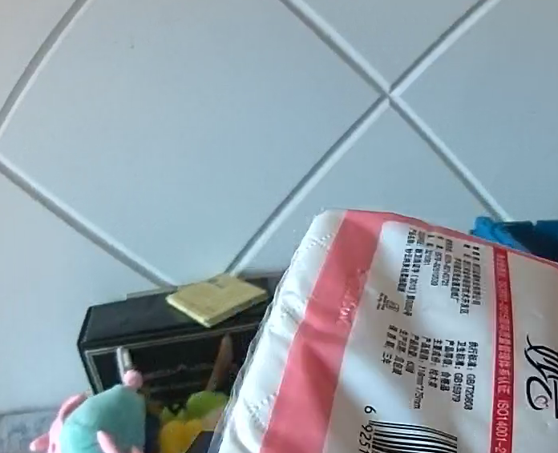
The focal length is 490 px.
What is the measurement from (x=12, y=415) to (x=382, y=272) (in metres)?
0.87

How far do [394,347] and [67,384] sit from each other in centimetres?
82.0

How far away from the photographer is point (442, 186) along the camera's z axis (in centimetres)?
75.9

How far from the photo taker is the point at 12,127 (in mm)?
644

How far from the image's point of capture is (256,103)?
0.69 meters

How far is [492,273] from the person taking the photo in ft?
0.43

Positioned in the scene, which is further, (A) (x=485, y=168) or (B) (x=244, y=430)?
(A) (x=485, y=168)

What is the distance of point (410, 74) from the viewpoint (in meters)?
0.69

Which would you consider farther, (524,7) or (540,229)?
(524,7)

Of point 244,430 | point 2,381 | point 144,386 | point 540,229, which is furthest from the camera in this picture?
point 2,381

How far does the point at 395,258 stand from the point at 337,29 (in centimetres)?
60.4

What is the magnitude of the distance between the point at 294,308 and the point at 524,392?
6.0cm

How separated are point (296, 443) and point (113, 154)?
2.143ft

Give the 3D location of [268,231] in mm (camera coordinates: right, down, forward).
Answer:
(-15, 8, 750)

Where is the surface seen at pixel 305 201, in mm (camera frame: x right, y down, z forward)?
(39, -38, 741)

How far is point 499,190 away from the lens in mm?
775

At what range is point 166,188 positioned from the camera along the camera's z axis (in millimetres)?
707

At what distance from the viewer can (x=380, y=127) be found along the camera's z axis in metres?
0.72

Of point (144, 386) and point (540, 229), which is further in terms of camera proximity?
point (144, 386)

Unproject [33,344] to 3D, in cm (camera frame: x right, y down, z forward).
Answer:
(-42.7, 17.7, 75.2)

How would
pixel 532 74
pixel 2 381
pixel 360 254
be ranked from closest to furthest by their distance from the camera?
pixel 360 254 → pixel 532 74 → pixel 2 381

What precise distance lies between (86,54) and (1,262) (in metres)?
0.34

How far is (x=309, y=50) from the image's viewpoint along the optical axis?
670 millimetres
